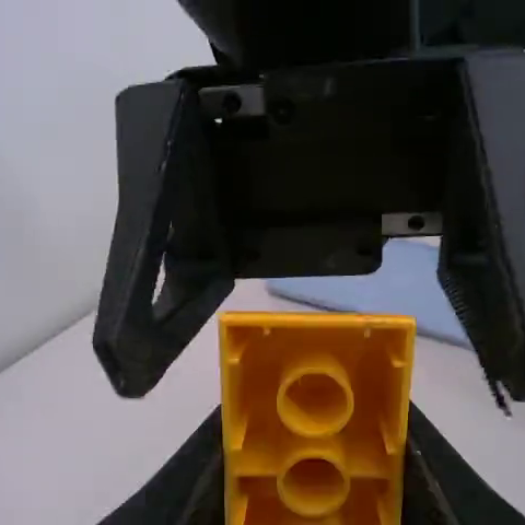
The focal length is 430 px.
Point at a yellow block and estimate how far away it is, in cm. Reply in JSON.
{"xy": [316, 383], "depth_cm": 8.3}
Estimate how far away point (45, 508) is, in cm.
33.1
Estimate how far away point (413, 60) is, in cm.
11.2
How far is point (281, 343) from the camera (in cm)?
7.9
